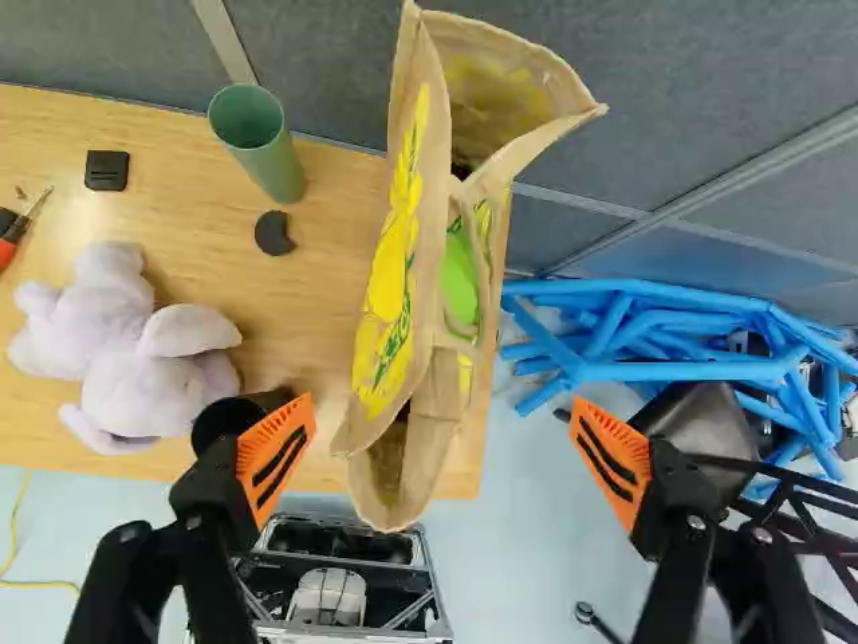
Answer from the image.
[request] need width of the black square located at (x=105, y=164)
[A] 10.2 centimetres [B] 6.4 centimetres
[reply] [B] 6.4 centimetres
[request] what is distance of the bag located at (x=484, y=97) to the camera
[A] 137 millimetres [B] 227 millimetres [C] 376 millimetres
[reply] [C] 376 millimetres
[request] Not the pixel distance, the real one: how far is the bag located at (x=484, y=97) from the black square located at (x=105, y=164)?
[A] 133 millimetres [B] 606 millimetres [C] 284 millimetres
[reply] [B] 606 millimetres
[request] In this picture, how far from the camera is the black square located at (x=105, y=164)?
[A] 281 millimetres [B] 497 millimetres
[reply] [B] 497 millimetres
